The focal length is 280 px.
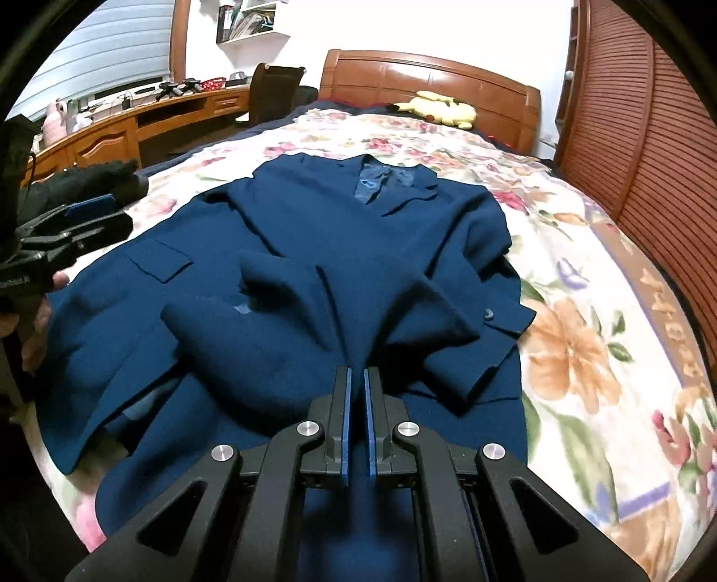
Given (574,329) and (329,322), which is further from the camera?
(574,329)

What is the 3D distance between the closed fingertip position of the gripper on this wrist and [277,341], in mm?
58

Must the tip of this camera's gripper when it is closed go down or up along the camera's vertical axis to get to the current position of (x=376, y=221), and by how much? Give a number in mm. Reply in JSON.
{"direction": "up", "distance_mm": 128}

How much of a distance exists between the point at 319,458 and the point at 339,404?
0.085 ft

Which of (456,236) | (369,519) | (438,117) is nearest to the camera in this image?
(369,519)

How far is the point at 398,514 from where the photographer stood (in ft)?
0.413

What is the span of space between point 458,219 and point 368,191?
139 mm

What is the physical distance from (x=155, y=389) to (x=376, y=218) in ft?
0.941

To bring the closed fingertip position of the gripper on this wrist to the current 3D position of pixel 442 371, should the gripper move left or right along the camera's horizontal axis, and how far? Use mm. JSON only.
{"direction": "right", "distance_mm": 56}

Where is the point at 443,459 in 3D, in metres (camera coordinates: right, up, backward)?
(0.024, -0.044, -0.067)

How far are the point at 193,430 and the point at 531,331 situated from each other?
29.8 centimetres

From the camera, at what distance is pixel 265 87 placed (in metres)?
1.046

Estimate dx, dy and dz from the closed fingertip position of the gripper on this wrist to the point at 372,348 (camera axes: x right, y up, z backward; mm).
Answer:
(7, 11, -24)

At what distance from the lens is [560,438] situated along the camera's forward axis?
0.505ft

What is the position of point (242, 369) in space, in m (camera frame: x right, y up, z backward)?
(-0.064, -0.039, -0.147)

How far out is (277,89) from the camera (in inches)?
44.82

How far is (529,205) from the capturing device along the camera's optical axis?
481mm

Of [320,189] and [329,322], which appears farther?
[320,189]

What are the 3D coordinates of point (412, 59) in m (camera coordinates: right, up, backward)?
(0.315, 1.379, -1.165)

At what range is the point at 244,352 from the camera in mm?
150

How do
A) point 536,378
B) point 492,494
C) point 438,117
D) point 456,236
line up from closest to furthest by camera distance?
point 492,494 < point 536,378 < point 456,236 < point 438,117

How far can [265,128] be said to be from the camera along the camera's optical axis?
3.414 feet

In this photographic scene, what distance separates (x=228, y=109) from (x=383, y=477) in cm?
190.5

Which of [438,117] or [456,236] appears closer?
[456,236]

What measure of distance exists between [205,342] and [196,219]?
0.906 feet

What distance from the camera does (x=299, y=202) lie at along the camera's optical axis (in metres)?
0.344

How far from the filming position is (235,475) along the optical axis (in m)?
0.062
